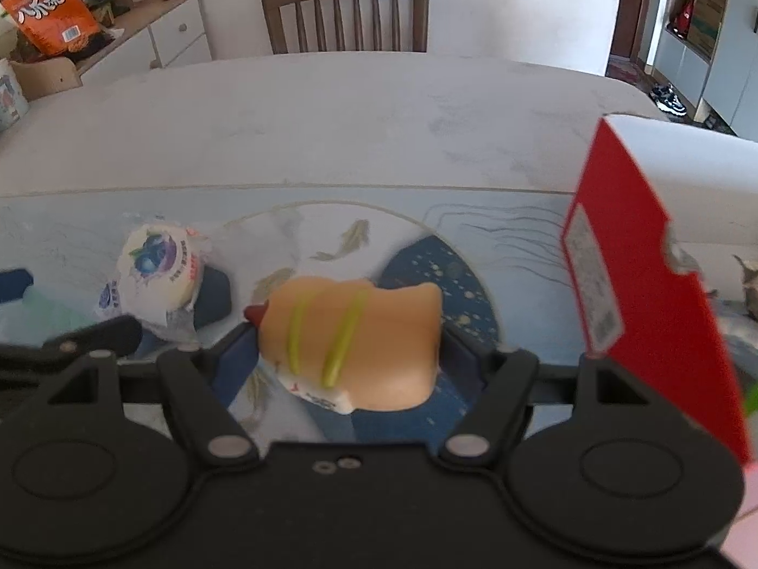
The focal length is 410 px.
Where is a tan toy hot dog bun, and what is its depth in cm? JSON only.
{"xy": [348, 345], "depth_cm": 11.5}
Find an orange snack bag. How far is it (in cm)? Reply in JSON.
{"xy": [40, 2], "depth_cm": 50.8}
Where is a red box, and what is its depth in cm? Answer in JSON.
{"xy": [647, 199], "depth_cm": 16.0}
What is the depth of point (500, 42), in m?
1.067
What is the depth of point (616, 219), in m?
0.193
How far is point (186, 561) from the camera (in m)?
0.033
